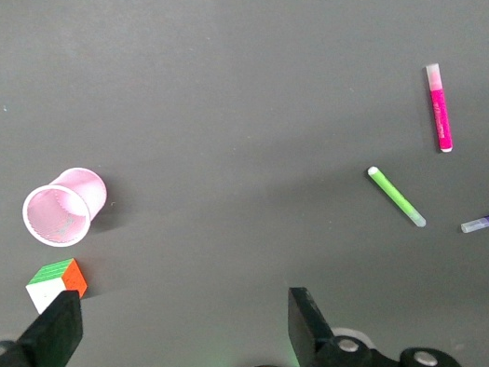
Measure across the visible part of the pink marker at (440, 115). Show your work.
Real size ≈ 13.1 cm
Edge pixels: (432, 64), (447, 151)
Size in pixels = √((447 − 432)² + (151 − 64)²) = 88 px
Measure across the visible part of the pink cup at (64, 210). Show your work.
Real size ≈ 12.6 cm
Edge pixels: (30, 233), (103, 184)
Size in pixels = √((103 − 30)² + (233 − 184)²) = 88 px
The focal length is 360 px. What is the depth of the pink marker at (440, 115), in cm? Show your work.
Depth = focal length × real size ÷ size in pixels = 360 × 13.1 ÷ 88 = 53.6 cm
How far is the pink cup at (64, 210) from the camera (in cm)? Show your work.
Depth = focal length × real size ÷ size in pixels = 360 × 12.6 ÷ 88 = 51.5 cm
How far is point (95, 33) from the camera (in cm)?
50.4
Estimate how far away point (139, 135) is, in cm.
54.7
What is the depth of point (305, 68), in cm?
51.2
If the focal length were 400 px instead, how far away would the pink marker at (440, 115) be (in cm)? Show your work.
Depth = focal length × real size ÷ size in pixels = 400 × 13.1 ÷ 88 = 59.5 cm
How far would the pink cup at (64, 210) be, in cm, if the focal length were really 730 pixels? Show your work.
Depth = focal length × real size ÷ size in pixels = 730 × 12.6 ÷ 88 = 104.5 cm
